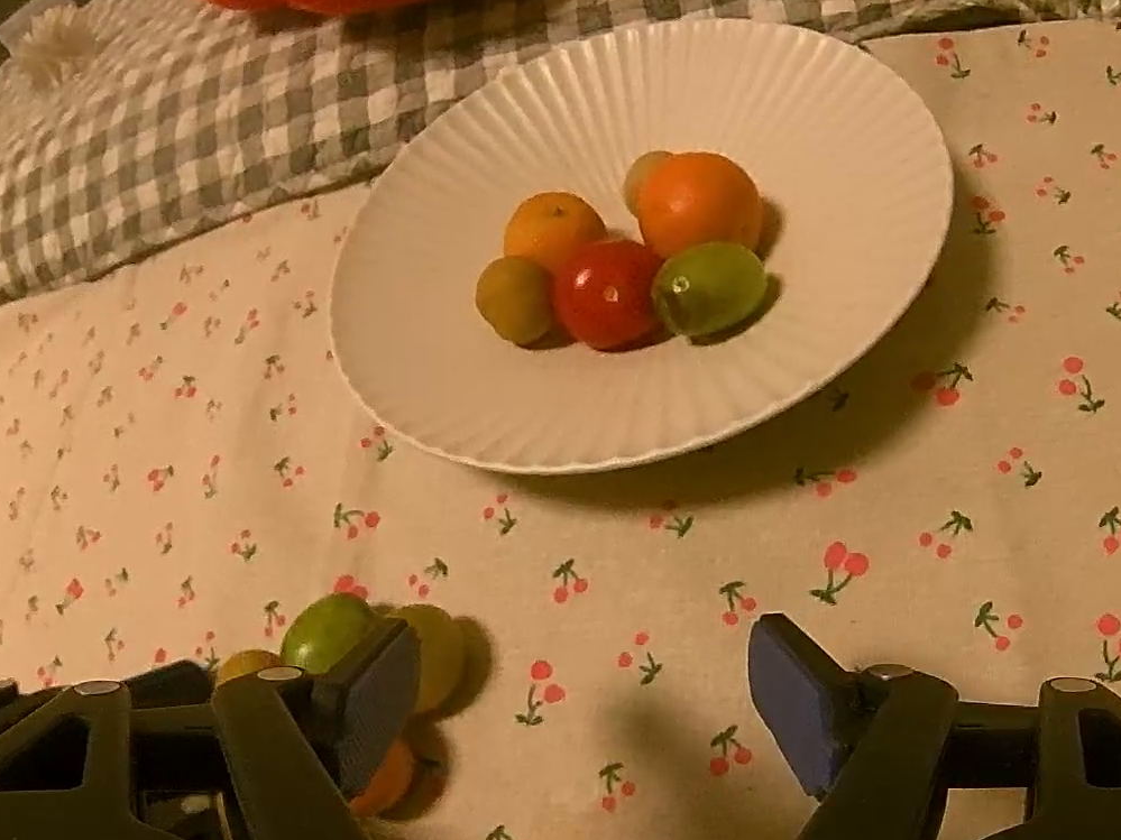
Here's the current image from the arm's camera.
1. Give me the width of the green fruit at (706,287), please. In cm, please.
roughly 3.5 centimetres
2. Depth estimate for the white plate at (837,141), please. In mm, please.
Depth: 267 millimetres.
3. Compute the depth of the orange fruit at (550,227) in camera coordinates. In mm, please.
Maybe 277 millimetres.
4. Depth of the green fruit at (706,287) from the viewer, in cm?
23.6 centimetres or so.
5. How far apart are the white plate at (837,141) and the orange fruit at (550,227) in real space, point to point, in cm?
Estimated: 10.3 centimetres.
